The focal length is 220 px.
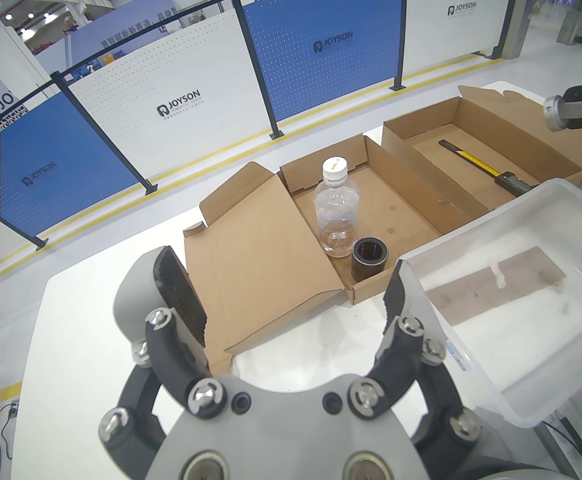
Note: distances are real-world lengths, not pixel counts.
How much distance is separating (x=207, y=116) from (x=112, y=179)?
116.5 centimetres

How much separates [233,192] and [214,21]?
1.98 m

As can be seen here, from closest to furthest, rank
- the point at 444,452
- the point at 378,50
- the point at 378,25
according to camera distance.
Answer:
the point at 444,452 → the point at 378,25 → the point at 378,50

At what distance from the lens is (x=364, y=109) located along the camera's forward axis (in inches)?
85.08

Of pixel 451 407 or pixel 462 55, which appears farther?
pixel 462 55

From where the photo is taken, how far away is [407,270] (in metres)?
0.11

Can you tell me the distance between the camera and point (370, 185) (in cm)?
47.8

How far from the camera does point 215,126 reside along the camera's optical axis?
2.10m

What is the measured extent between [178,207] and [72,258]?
1162 millimetres

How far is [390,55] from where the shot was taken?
204.3cm

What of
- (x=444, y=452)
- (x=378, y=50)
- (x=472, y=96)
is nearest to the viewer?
(x=444, y=452)

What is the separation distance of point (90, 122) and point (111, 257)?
6.583ft

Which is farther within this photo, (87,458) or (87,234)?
(87,234)

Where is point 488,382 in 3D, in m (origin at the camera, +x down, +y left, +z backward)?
(0.127, -0.192, -0.190)

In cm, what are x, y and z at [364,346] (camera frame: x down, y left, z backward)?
(14.1, -11.3, -31.3)

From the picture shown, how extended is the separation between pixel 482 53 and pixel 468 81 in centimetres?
82.3

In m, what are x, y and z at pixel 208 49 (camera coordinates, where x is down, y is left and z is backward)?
(-1.607, 0.625, -1.655)

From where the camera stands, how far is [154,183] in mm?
2316

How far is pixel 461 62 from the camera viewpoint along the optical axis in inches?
88.76

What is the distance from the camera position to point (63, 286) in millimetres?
542

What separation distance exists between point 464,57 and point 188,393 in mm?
3816

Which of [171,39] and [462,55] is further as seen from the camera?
[462,55]

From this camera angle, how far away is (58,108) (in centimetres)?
157.2
